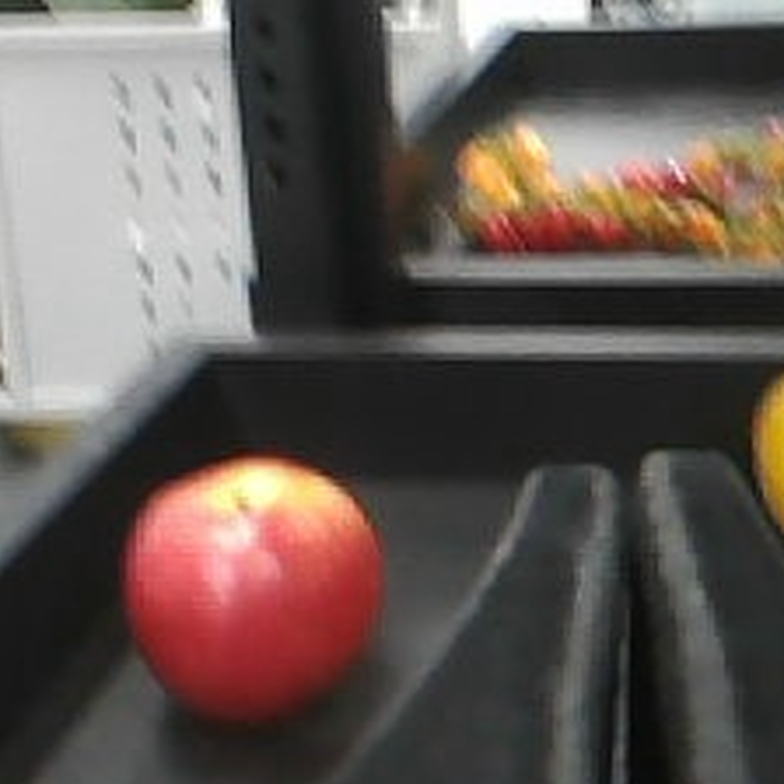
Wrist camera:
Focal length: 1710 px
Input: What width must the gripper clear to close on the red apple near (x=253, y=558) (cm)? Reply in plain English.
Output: Close to 9.3 centimeters.
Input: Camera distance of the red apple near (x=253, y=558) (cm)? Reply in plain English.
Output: The red apple near (x=253, y=558) sits about 63.4 centimeters away.
